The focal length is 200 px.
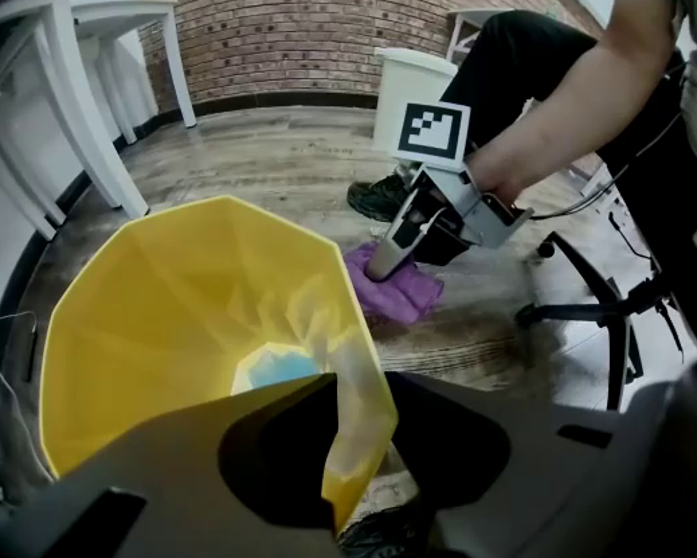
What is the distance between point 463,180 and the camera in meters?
0.15

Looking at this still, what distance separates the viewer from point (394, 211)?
0.51m

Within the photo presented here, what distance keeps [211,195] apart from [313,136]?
536mm

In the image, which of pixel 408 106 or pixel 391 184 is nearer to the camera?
pixel 408 106

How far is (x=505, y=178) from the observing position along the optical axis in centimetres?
15.6

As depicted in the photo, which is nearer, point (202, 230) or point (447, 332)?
point (202, 230)

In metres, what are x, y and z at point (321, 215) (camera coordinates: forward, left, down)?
(0.535, 0.074, -0.171)

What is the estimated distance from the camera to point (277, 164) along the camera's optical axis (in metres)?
0.66

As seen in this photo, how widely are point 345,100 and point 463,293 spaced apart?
4.456ft

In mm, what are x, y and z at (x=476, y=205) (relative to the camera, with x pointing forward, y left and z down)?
(164, -119, -70)

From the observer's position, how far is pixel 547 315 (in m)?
0.35

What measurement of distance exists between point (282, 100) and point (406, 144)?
4.589ft

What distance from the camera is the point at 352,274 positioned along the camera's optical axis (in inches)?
8.74

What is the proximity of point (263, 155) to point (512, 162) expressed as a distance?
818 mm

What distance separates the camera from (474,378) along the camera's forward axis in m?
0.35

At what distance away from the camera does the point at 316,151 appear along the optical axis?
0.73 metres

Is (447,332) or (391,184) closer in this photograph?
(447,332)
